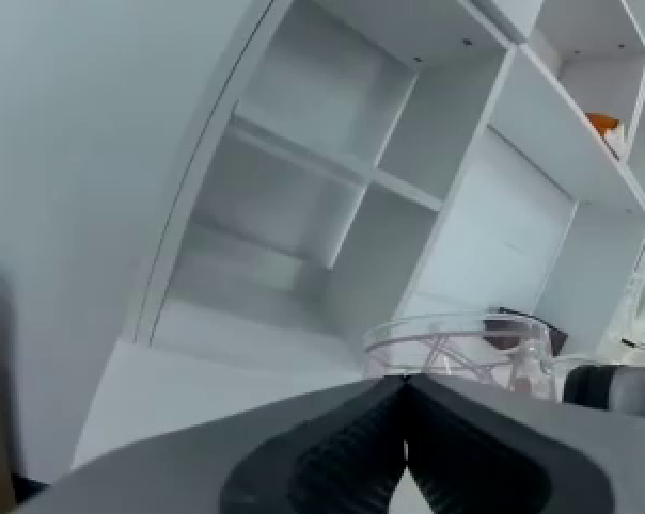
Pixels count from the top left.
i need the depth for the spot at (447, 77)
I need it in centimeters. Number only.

42.8

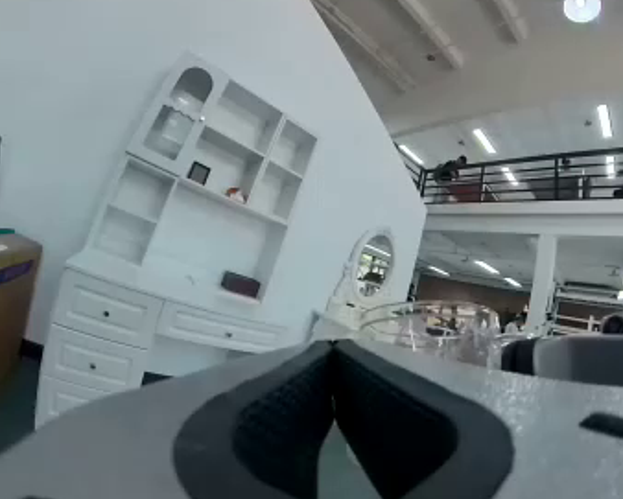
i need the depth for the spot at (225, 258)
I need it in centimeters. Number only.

179.5

